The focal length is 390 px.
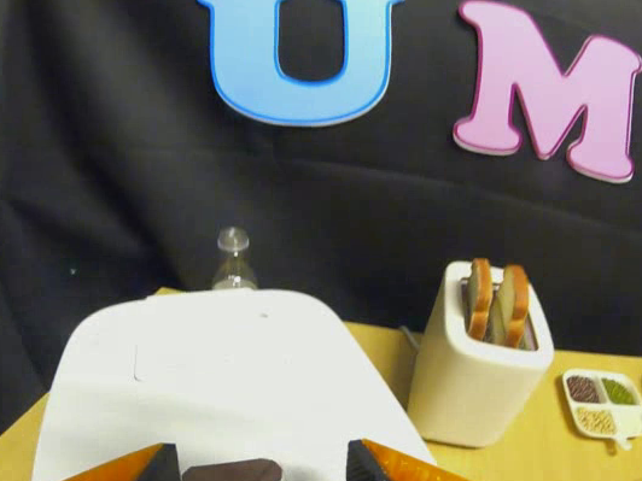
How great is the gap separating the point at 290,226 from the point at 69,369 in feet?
1.438

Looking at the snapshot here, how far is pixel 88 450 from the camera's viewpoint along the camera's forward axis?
159 millimetres

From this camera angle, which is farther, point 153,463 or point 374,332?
point 374,332

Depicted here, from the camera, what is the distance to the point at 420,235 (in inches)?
23.57

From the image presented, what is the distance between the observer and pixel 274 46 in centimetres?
52.0

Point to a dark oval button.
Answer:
[231, 476]

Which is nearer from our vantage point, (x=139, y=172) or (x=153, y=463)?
(x=153, y=463)

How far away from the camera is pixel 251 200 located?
1.990 feet

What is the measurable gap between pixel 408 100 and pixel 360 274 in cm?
32.1

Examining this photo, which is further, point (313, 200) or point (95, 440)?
point (313, 200)

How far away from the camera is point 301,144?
0.572 m

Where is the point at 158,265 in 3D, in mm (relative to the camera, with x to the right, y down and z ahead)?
(-298, 50, 665)

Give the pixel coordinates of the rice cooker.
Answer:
(228, 400)

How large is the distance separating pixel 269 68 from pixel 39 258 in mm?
619

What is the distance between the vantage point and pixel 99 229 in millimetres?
643

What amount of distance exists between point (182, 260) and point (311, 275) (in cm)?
22.5

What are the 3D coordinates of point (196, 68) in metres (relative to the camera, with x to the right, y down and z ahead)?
(-0.186, -0.323, 0.545)

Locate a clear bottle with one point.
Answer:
(234, 262)

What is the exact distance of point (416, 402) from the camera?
408 millimetres

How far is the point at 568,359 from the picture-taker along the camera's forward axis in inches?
21.47
